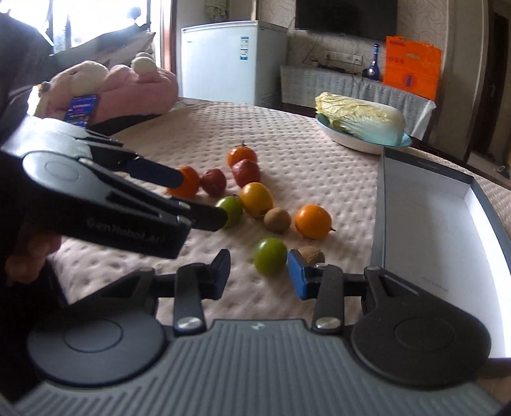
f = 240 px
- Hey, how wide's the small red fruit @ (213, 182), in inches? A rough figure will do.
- approximately 1 in
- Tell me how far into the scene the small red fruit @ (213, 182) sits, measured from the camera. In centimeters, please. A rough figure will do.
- approximately 26 cm
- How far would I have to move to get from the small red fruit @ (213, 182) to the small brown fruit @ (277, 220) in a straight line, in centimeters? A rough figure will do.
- approximately 9 cm
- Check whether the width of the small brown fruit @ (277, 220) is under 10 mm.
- no
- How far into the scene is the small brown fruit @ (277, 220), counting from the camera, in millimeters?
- approximately 215 mm
